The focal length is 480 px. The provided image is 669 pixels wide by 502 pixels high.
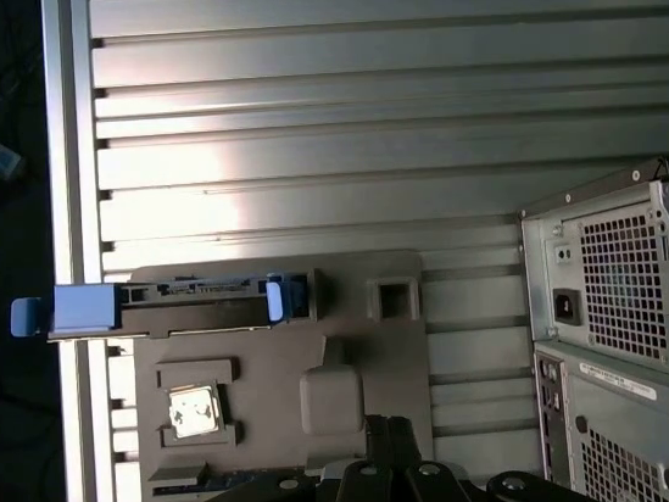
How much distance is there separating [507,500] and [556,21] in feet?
1.284

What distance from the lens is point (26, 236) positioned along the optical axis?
1.197 metres

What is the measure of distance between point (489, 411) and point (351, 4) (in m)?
0.335

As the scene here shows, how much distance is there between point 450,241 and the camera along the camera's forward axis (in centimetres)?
37.0

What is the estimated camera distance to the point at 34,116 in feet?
3.981

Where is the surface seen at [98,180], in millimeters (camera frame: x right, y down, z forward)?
(-183, -54, 379)

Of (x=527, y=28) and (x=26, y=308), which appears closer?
(x=26, y=308)

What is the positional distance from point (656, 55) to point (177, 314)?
1.346 feet

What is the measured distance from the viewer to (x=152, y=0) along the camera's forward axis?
381mm

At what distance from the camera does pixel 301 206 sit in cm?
37.3

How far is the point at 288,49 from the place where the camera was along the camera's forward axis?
37.8 cm

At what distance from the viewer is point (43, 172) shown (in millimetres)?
1207

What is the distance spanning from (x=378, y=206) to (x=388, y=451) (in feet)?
0.849

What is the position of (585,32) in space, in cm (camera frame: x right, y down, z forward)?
(20.2, -17.6, 37.6)

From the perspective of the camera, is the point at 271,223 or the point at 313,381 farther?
the point at 271,223

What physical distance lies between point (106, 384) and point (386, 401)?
8.35 inches

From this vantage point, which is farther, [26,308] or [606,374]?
[606,374]

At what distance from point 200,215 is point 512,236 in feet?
0.792

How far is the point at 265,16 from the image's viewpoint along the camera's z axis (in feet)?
1.246

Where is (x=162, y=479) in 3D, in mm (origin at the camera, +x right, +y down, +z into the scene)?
(-119, 158, 335)

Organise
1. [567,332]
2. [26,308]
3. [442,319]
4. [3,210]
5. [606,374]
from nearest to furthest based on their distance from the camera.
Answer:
[26,308] → [606,374] → [567,332] → [442,319] → [3,210]

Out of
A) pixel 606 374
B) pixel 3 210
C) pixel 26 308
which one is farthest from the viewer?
pixel 3 210

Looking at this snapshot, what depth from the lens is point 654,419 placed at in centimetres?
21.7
